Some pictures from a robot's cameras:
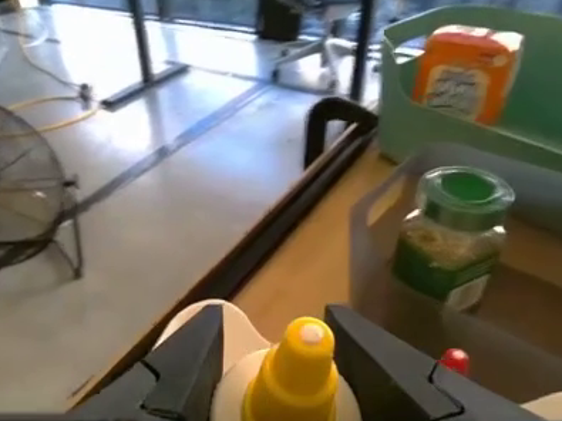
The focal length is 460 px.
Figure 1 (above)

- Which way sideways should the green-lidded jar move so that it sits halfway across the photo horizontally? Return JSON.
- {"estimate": "left"}
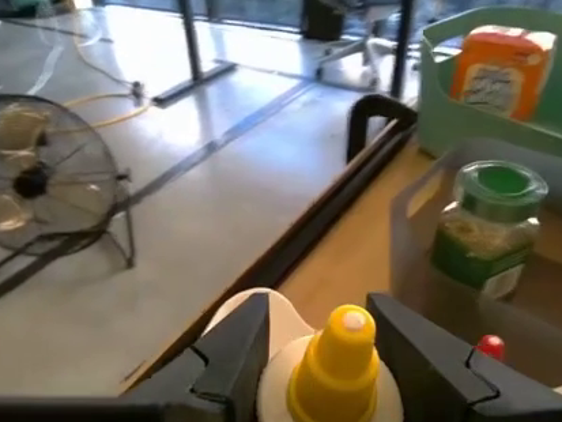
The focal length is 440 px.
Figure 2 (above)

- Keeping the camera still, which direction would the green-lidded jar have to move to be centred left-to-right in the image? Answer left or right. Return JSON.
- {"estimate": "left"}
